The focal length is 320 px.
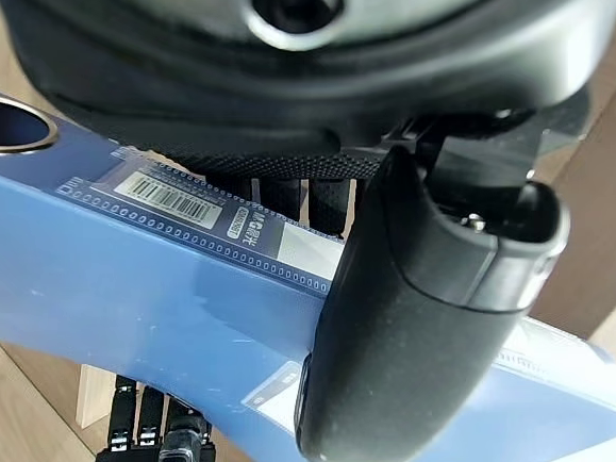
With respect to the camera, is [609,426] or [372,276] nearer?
[372,276]

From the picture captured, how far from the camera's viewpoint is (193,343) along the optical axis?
11.1 centimetres

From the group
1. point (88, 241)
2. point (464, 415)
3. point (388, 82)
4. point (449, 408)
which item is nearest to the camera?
point (388, 82)

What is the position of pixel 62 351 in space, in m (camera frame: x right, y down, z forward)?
(-0.095, 0.047, 0.125)

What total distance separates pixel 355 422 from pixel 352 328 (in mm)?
27

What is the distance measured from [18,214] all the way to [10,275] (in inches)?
1.11

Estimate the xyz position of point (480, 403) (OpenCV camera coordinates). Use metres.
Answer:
(0.062, 0.062, 0.114)

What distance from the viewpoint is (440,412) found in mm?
70

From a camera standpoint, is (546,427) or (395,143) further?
(546,427)

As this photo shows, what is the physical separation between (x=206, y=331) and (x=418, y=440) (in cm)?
7.0

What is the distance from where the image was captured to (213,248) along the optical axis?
0.093 m

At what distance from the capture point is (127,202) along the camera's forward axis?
0.095 metres

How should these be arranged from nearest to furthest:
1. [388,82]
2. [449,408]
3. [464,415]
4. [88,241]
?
1. [388,82]
2. [449,408]
3. [88,241]
4. [464,415]

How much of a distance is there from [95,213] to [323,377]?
0.075 metres

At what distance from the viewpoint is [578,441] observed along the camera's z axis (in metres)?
0.122

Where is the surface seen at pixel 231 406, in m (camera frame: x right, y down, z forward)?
(-0.030, 0.069, 0.127)

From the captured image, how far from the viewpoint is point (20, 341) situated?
12.6 centimetres

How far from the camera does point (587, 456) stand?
126 millimetres

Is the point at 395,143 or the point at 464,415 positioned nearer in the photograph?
the point at 395,143

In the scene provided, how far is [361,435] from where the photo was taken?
7.9cm

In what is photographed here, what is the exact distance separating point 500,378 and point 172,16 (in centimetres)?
12.8

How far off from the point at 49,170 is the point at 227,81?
0.078 m

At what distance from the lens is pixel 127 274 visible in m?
0.098
